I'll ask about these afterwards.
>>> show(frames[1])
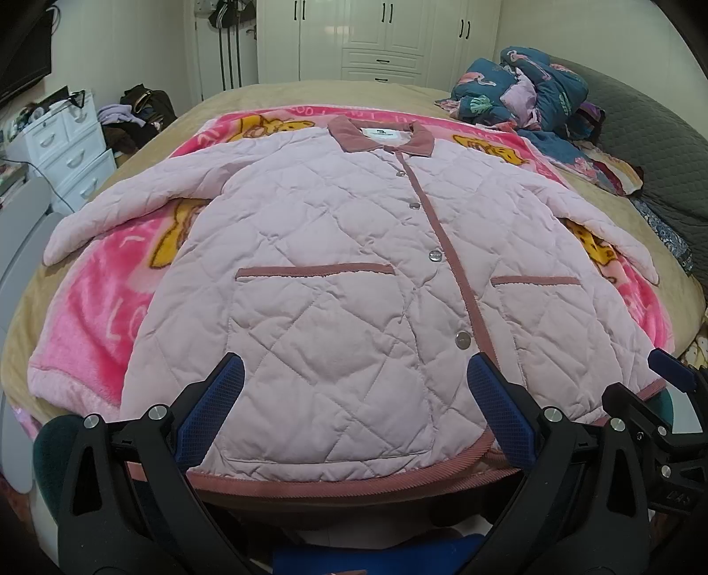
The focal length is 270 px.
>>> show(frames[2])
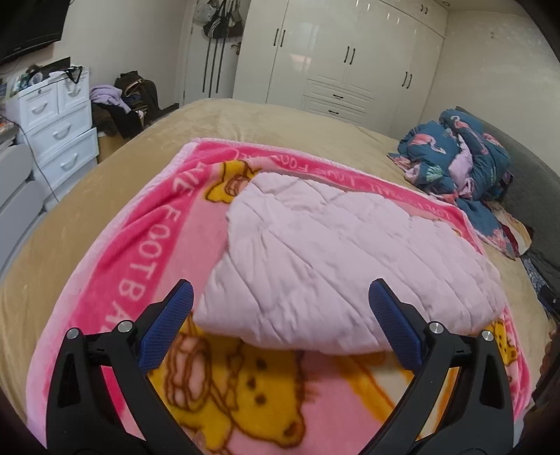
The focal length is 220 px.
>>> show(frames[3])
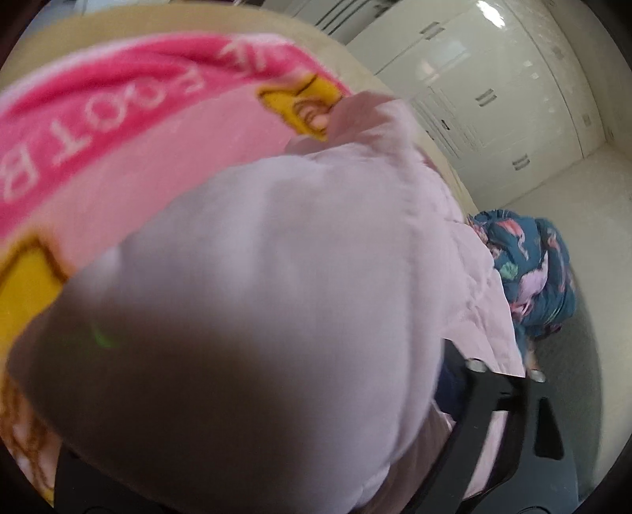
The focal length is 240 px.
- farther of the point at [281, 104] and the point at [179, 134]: The point at [281, 104].
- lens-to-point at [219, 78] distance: 190 millimeters.
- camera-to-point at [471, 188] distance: 2246 millimeters.
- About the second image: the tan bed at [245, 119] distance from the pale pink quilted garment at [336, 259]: 962 millimeters.
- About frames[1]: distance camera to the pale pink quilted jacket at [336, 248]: 267 millimeters.
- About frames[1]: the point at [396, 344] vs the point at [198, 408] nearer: The point at [198, 408].
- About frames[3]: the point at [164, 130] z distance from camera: 135 millimeters.
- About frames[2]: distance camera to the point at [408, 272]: 234 millimeters.
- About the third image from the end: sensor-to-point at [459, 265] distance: 270 millimeters.
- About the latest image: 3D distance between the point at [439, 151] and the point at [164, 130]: 1491 millimeters.
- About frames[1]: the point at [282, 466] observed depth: 147 millimeters.
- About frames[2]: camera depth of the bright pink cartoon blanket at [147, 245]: 306 millimeters.
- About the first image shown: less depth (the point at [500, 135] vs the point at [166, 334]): The point at [166, 334].
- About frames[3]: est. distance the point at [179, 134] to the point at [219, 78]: 103 millimeters.
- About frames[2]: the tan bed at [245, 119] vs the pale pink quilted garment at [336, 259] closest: The pale pink quilted garment.
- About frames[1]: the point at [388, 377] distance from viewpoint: 185 millimeters.
